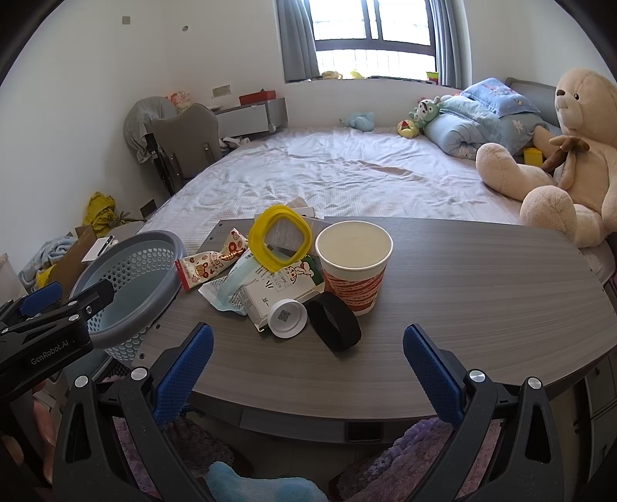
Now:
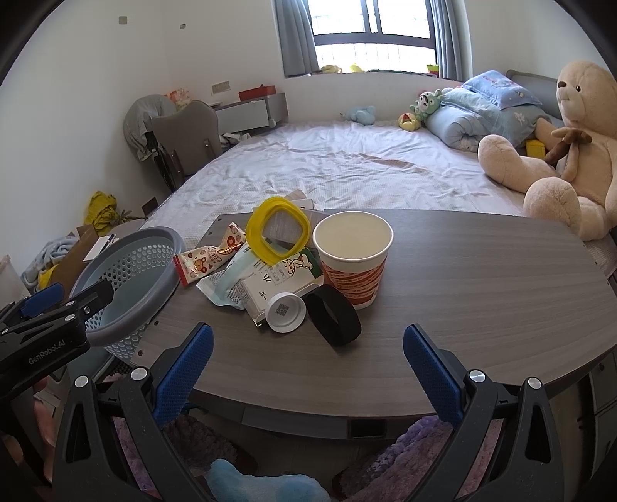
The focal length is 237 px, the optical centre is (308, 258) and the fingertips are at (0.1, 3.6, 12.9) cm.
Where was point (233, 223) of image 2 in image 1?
[235, 229]
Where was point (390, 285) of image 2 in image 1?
[388, 292]
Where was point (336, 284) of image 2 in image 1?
[337, 291]
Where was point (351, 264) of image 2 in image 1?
[352, 272]
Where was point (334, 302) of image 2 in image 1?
[334, 308]
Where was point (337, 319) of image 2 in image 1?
[338, 325]
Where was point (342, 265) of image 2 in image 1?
[343, 274]
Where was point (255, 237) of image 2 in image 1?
[257, 244]
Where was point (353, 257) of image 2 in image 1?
[354, 266]
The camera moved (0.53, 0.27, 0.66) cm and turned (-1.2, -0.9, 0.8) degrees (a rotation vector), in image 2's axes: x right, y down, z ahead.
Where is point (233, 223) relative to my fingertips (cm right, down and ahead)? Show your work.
In image 1: (235, 229)
Lens distortion: small
Without the rotation = (235, 229) rotated by (1.2, 0.9, -0.8) degrees = (238, 225)
Shift in x = 238 − 233 = 5 px, too small to triangulate
Estimated depth ≈ 33.5 cm
Right of the camera ≈ -11.1 cm
Down from the camera ≈ -5.1 cm
Offset = (right, down, depth) − fingertips = (-11.1, -5.1, 33.5) − (0.1, 3.6, 12.9) = (-11.2, -8.7, 20.6) cm
If I closed now, would that point be between the fingertips? no
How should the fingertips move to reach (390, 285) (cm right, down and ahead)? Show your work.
In image 1: (388, 292)
Lens distortion: small
Without the rotation = (388, 292) rotated by (1.2, 0.9, -0.8) degrees = (392, 286)
Shift in x = 392 − 390 = 2 px, too small to triangulate
Estimated depth ≈ 25.7 cm
Right of the camera ≈ 9.2 cm
Down from the camera ≈ 3.0 cm
Offset = (right, down, depth) − fingertips = (9.2, 3.0, 25.7) − (0.1, 3.6, 12.9) = (9.1, -0.6, 12.8) cm
If I closed now, would that point be between the fingertips? no
